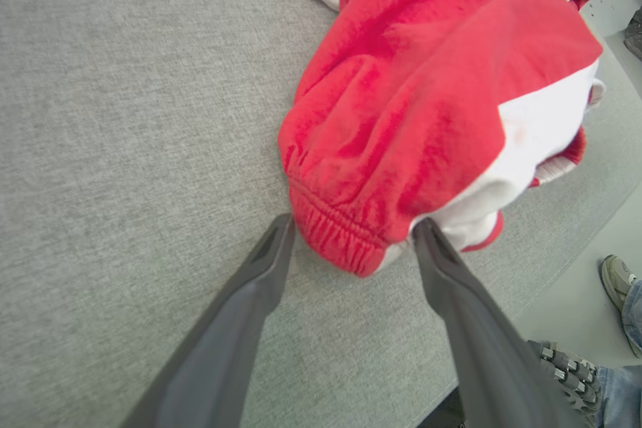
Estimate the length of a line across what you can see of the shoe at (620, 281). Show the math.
Actual size ≈ 9.0 cm
Opposite edges: (606, 292), (633, 273)
Size in pixels = √((633 - 606)² + (292 - 273)²) = 33 px
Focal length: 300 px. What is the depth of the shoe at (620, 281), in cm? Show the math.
Distance from the camera = focal length · actual size / size in pixels = 300 · 9.0 / 33 = 81.8 cm
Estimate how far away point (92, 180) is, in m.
0.102
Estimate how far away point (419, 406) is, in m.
0.141
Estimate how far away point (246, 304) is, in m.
0.072
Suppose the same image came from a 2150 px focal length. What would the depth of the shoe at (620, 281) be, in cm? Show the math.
Distance from the camera = focal length · actual size / size in pixels = 2150 · 9.0 / 33 = 586.4 cm
